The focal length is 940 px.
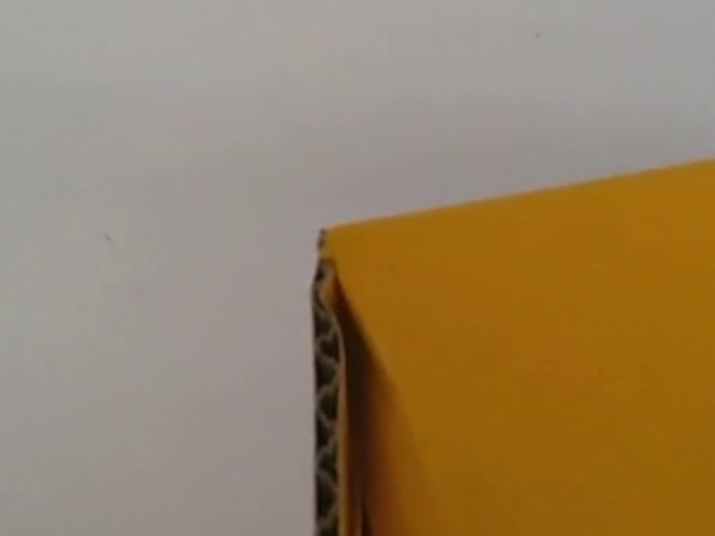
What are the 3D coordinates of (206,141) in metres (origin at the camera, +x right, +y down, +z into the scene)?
(-0.054, -0.044, 0.337)

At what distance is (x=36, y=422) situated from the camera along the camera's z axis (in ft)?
0.870

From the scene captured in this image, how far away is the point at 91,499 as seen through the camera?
0.253 metres

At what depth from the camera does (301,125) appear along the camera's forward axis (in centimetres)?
34.6

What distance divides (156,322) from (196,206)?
4.9cm

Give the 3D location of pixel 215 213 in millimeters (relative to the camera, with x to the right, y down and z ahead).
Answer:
(-48, -18, 318)

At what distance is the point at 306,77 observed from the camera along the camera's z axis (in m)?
0.361

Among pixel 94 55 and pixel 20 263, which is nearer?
pixel 20 263

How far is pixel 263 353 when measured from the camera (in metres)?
0.286

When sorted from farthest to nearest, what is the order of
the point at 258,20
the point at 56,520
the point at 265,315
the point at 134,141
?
the point at 258,20, the point at 134,141, the point at 265,315, the point at 56,520

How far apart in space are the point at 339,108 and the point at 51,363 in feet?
0.470

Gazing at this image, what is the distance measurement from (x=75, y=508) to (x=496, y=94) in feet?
0.716

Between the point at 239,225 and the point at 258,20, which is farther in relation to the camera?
the point at 258,20

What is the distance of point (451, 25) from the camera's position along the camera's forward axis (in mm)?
387

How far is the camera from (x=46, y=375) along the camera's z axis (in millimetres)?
275

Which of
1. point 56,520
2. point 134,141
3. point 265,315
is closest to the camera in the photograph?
point 56,520

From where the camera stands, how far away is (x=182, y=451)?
264 millimetres

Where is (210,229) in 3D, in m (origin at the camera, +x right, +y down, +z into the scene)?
(-0.049, -0.012, 0.313)

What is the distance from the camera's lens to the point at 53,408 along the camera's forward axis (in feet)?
0.880

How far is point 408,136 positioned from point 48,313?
0.143m

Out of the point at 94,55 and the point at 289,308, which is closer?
the point at 289,308

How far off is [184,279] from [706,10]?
10.14 inches

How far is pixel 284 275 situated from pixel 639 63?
180mm
